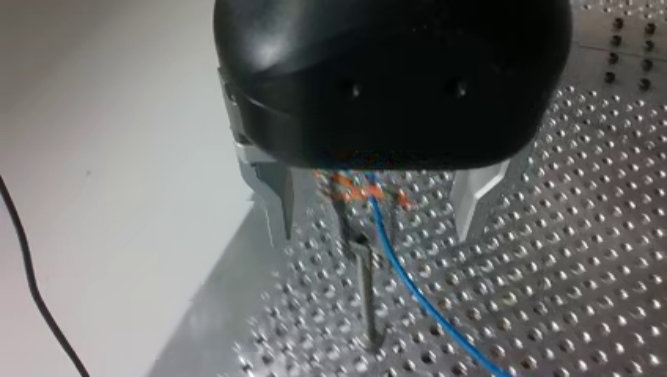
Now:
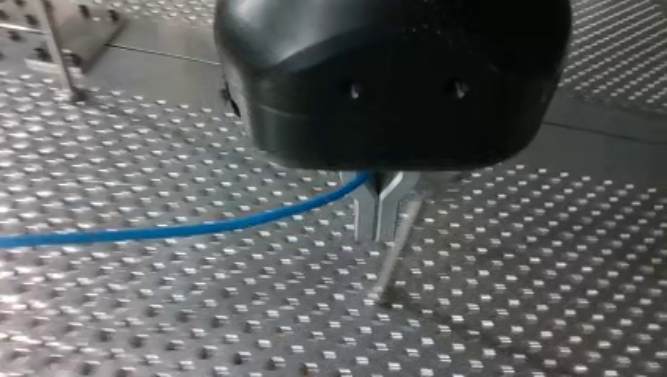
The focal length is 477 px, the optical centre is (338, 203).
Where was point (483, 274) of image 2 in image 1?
out of view
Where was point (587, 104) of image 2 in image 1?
out of view
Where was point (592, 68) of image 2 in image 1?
out of view
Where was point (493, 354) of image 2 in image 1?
out of view
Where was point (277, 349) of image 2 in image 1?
out of view
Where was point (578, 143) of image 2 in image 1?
out of view
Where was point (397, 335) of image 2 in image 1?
out of view
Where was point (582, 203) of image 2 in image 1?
out of view
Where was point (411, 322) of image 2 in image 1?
out of view
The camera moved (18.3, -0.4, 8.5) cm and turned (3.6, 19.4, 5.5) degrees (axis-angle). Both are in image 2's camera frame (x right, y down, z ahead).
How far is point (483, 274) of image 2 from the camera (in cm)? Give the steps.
In image 1: out of view, so can't triangulate
Estimated depth ≈ 34.5 cm
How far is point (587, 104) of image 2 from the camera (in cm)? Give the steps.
In image 1: out of view, so can't triangulate
Estimated depth ≈ 49.6 cm
